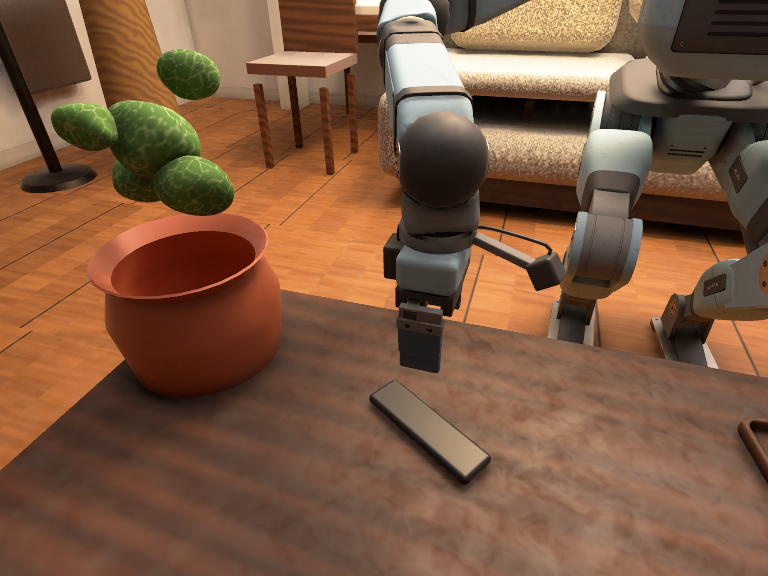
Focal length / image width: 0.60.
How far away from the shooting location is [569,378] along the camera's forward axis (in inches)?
25.93

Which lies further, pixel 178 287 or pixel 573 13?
pixel 573 13

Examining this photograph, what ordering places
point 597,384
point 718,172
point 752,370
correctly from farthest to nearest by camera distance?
point 752,370 → point 718,172 → point 597,384

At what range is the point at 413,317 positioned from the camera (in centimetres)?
40.7

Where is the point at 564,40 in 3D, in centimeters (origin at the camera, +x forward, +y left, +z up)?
(201.1, -77.7, 106.6)

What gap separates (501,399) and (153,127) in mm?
535

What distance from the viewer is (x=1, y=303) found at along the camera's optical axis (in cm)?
154.8

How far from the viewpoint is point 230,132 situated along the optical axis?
3147 millimetres

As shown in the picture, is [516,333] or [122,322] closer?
[122,322]

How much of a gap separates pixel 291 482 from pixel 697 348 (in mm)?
1202

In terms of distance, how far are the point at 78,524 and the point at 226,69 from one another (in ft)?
13.398

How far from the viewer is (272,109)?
3.651 m

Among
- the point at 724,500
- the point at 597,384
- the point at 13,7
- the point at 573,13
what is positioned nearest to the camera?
the point at 724,500

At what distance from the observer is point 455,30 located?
69.9 cm

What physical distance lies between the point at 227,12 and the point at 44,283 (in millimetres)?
2896

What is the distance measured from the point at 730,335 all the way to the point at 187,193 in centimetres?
151.8

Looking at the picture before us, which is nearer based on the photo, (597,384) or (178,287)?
(597,384)

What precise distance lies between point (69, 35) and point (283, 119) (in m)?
1.315

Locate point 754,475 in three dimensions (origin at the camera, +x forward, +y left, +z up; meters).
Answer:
(0.530, -0.421, -0.213)

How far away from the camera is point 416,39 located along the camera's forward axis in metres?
0.506

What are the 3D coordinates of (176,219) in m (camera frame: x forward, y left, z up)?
(0.715, 0.318, 0.105)

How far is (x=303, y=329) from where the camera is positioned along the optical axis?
2.480 feet

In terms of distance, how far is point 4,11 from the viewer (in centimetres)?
236.8
